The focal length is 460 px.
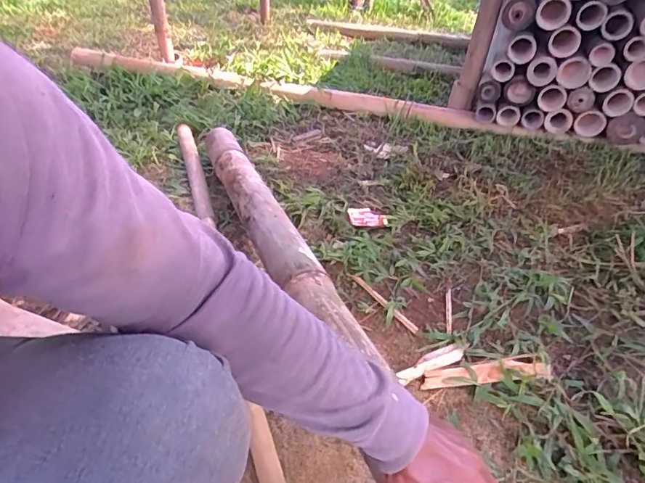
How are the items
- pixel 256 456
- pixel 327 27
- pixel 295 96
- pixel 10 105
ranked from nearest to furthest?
pixel 10 105 → pixel 256 456 → pixel 295 96 → pixel 327 27

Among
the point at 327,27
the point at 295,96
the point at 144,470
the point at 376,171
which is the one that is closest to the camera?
the point at 144,470

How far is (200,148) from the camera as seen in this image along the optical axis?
137.4cm

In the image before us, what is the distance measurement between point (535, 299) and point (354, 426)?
2.063ft

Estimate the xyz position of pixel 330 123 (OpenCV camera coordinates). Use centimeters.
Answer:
(2.4, -37.9, 148.1)

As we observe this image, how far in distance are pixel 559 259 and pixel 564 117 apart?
593mm

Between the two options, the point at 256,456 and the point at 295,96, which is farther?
the point at 295,96

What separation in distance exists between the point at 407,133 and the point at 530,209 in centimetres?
46.9

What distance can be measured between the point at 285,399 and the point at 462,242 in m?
0.726

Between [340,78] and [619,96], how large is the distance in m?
0.970

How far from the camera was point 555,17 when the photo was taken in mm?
1239

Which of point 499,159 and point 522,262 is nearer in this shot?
point 522,262

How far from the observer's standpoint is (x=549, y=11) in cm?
121.7

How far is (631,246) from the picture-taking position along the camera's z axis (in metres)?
1.012

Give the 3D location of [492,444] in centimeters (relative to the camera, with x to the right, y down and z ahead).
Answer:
(25.6, 30.8, 69.7)

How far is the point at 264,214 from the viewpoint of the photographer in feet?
2.812

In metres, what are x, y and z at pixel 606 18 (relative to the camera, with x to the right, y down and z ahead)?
(0.766, -0.603, 1.246)

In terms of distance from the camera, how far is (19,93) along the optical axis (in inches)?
8.37

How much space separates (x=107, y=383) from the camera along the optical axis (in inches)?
10.28

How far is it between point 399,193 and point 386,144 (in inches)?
10.53

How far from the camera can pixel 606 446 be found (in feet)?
2.263

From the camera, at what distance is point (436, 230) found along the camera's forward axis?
1.041m
